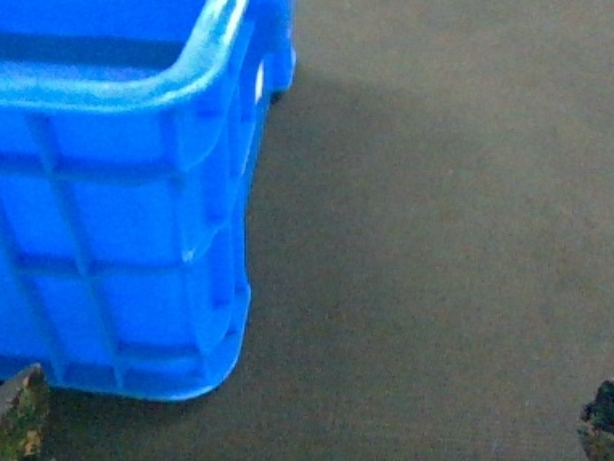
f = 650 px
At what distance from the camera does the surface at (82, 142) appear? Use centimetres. 18.6 centimetres
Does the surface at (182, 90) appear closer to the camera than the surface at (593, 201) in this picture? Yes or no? yes
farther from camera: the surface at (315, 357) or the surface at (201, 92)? the surface at (315, 357)
